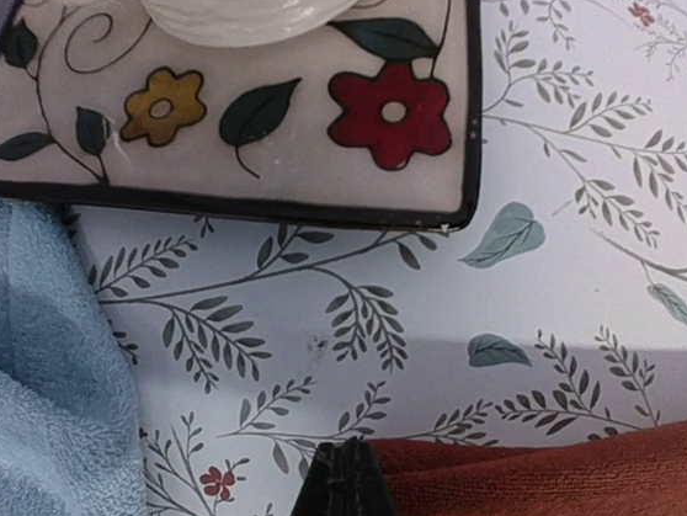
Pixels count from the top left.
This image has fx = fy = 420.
- Work out how far the surface at 225,388 is from the surface at 468,282.
- Around 88 millimeters
- what is distance between the surface at 594,106 and the surface at 398,73
- Around 83 millimeters
- From the camera, how far is the surface at 468,282?
- Around 134 millimeters
- What depth would a depth sensor at the camera report for the surface at 398,73?
- Around 130 millimeters
